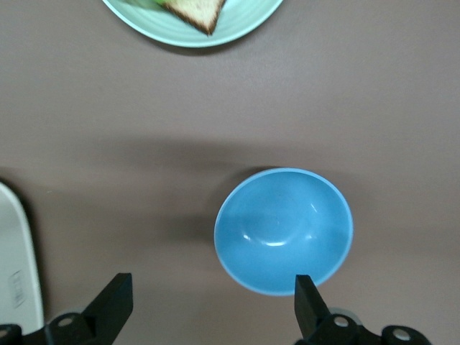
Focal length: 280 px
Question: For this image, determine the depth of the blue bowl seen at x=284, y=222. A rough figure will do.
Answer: Along the camera's viewing axis, the blue bowl seen at x=284, y=222 is 32 cm out.

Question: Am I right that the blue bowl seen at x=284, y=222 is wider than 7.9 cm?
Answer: Yes.

